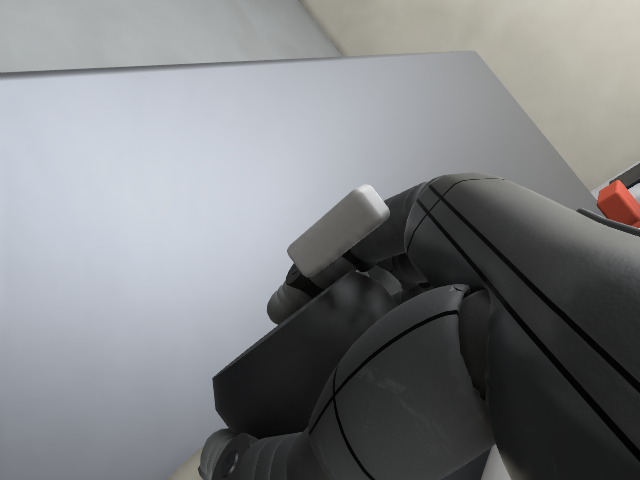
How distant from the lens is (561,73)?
2.340 meters

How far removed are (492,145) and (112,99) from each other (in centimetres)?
67.1

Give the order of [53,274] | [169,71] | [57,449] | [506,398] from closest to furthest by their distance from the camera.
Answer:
[506,398] < [57,449] < [53,274] < [169,71]

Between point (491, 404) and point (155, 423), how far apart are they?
210mm

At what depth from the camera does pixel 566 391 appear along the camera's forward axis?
57 mm

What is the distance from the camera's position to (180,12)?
198.4 centimetres

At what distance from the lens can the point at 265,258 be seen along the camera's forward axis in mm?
353

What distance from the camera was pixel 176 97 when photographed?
0.386 metres

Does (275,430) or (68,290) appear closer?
(275,430)

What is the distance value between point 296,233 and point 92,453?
0.691 ft

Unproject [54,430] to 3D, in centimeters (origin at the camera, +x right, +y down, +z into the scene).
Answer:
(-10.8, 7.8, 21.4)

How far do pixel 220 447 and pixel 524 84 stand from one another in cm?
261.5

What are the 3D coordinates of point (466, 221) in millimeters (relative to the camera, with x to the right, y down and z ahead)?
(26, -3, 93)

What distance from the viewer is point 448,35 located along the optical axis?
8.275 ft

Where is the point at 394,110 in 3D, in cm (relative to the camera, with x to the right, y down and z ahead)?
(9.4, -16.3, 65.9)

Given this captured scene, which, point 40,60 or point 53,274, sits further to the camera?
point 40,60

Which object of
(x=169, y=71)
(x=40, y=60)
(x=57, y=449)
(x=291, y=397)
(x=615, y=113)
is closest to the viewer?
(x=291, y=397)

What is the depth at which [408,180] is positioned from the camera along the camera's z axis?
57.2 centimetres

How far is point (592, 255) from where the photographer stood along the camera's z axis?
6.6 cm

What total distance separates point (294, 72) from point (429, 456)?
0.502 m

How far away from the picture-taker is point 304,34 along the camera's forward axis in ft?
8.665

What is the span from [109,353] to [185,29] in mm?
1930
